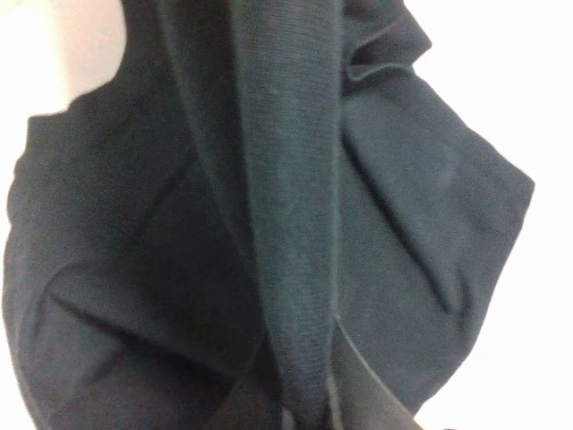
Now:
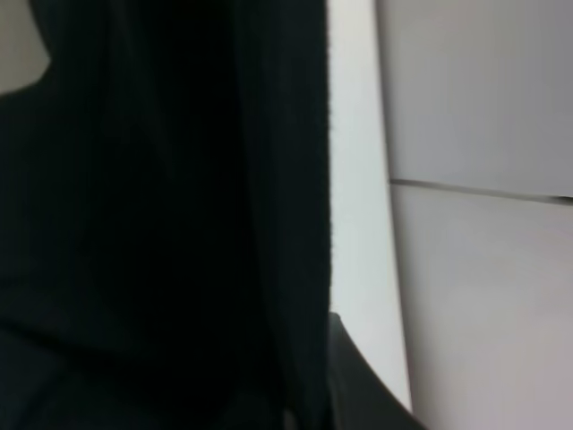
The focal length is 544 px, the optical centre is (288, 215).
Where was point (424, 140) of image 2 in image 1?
out of view
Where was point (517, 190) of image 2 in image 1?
out of view
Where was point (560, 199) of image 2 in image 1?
out of view
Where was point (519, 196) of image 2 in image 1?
out of view
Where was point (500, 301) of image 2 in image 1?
out of view
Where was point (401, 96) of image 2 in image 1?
out of view
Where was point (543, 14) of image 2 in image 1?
out of view
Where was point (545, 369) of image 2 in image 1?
out of view
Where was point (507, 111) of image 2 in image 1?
out of view
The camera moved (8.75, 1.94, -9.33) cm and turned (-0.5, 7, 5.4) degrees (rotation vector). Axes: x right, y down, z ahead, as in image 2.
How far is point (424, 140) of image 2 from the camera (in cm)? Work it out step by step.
Match in image 1: out of view, so can't triangulate
Depth ≈ 55.1 cm
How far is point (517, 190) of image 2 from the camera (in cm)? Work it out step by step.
Match in image 1: out of view, so can't triangulate
Depth ≈ 47.6 cm
